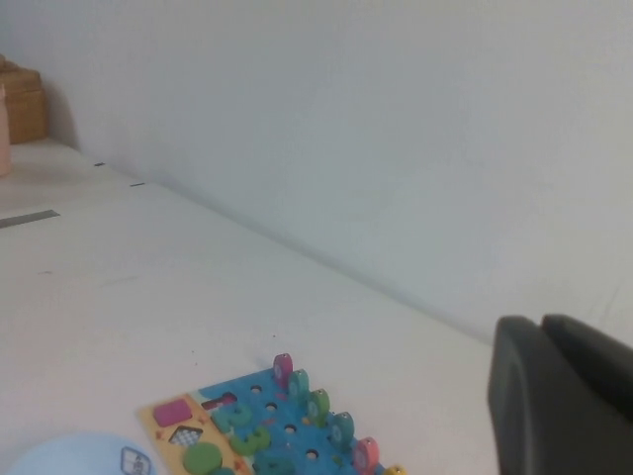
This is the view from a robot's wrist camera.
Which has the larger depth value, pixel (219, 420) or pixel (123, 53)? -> Pixel (123, 53).
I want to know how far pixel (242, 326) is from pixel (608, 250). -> Approximately 45 cm.
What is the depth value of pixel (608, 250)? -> Approximately 68 cm.
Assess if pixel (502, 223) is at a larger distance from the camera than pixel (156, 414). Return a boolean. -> True
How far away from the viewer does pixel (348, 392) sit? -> Approximately 69 cm.
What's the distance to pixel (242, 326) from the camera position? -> Approximately 80 cm.
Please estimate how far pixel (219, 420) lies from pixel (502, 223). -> Approximately 42 cm.
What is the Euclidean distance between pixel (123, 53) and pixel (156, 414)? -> Approximately 79 cm.
